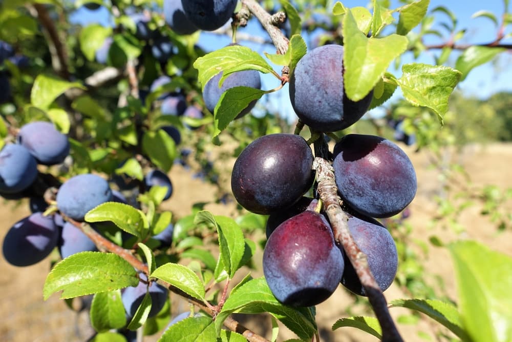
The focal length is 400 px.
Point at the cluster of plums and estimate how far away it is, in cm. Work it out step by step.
Position in the image: (302, 215)
Edge pixels: (321, 301), (325, 47)
Size in the image = √((325 - 321)² + (301 - 47)²) = 254 px
Real size ≈ 9.3 cm
Depth = focal length × real size / size in the image = 400 × 9.3 / 254 = 14.6 cm
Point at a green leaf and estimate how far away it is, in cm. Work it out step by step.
Position in the image: (89, 275)
Edge pixels: (44, 281), (133, 269)
Size in the image = √((133 - 44)² + (281 - 269)²) = 90 px
Real size ≈ 4.0 cm
Depth = focal length × real size / size in the image = 400 × 4.0 / 90 = 17.8 cm
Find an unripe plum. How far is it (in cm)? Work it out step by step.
Position in the image: (303, 260)
Edge pixels: (300, 305), (306, 211)
Size in the image = √((306 - 300)² + (305 - 211)²) = 94 px
Real size ≈ 3.3 cm
Depth = focal length × real size / size in the image = 400 × 3.3 / 94 = 14.0 cm
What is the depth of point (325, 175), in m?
0.154
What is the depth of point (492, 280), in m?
0.093
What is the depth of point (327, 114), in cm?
14.3
